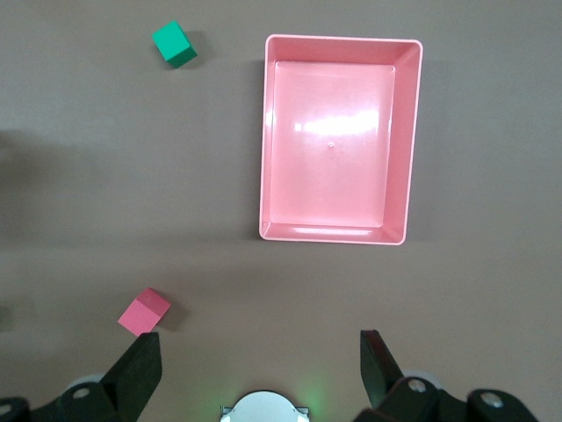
camera to the spot at pixel column 32, row 374 distance pls
1. 8 cm
2. 72 cm
3. 35 cm
4. 17 cm
-> 2.
What distance separates the spot at pixel column 319, row 155 from the camera?
1. 217 cm
2. 96 cm
3. 64 cm
4. 144 cm
-> 3.
Find the distance between the spot at pixel column 273, row 226 and the spot at pixel column 319, row 155.
1. 33 cm
2. 8 cm
3. 68 cm
4. 16 cm
-> 4.
Need depth of the spot at pixel column 15, row 200 from the camera.
1. 66 cm
2. 100 cm
-> 1.
depth of the spot at pixel column 544, row 318
1. 44 cm
2. 68 cm
-> 2.
How far off is the spot at pixel column 115, row 240 from the spot at pixel column 32, row 374?
1. 23 cm
2. 35 cm
-> 2.
What is the true 3D distance from the spot at pixel column 544, row 318 to the spot at pixel column 217, row 240?
1. 18 cm
2. 9 cm
3. 67 cm
4. 35 cm
-> 3.
